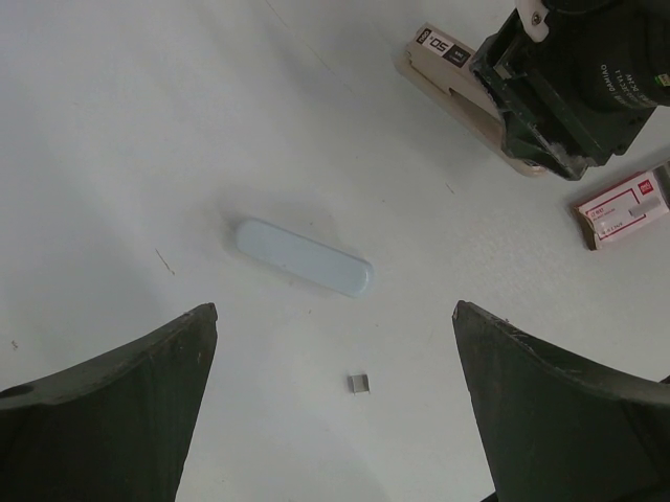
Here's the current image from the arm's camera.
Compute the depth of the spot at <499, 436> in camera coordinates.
10.6 centimeters
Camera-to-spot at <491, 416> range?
11.2 centimeters
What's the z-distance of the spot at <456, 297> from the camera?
33.7 centimeters
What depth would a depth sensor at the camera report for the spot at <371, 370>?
33.7 centimeters
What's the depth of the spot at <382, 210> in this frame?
33.2 centimeters
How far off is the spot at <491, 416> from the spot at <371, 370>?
23.1 centimeters
